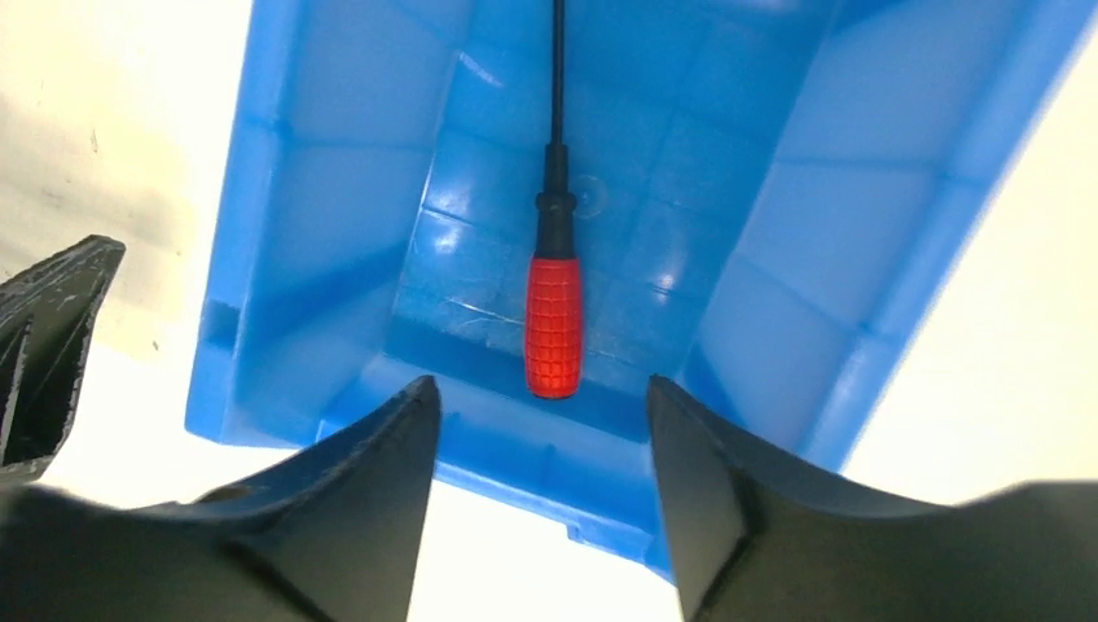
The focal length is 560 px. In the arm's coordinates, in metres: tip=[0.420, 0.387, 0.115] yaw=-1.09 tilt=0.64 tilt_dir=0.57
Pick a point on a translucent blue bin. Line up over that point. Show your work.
Translucent blue bin: pixel (794, 130)
Going straight down, the gripper lands at: (559, 317)
Gap right in the image: about 0.086 m
Gap up in the image: about 0.070 m
Image right, in the arm's axes = (cos(yaw), sin(yaw)) = (cos(-1.09), sin(-1.09)) = (0.462, -0.887)
Image up, in the arm's axes = (-sin(yaw), cos(yaw)) = (0.887, 0.462)
Move = gap right * image right + gap up * image up = 0.086 * (0.462, -0.887) + 0.070 * (0.887, 0.462) = (0.102, -0.044) m
Target = tip + move = (0.420, 0.387) + (0.102, -0.044) = (0.522, 0.343) m
Length of the move = sqrt(0.102^2 + (-0.044)^2) = 0.111 m
Lined up already (within 0.02 m)? 0.111 >= 0.02, so no
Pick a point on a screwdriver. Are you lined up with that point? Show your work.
Screwdriver: pixel (554, 292)
Going straight down, the gripper lands at: (559, 317)
Gap right in the image: about -0.002 m
Gap up in the image: about 0.009 m
Image right, in the arm's axes = (cos(yaw), sin(yaw)) = (cos(-1.09), sin(-1.09)) = (0.462, -0.887)
Image up, in the arm's axes = (-sin(yaw), cos(yaw)) = (0.887, 0.462)
Move = gap right * image right + gap up * image up = -0.002 * (0.462, -0.887) + 0.009 * (0.887, 0.462) = (0.007, 0.006) m
Target = tip + move = (0.420, 0.387) + (0.007, 0.006) = (0.427, 0.393) m
Length of the move = sqrt(0.007^2 + 0.006^2) = 0.009 m
Lined up (within 0.02 m)? 0.009 < 0.02, so yes
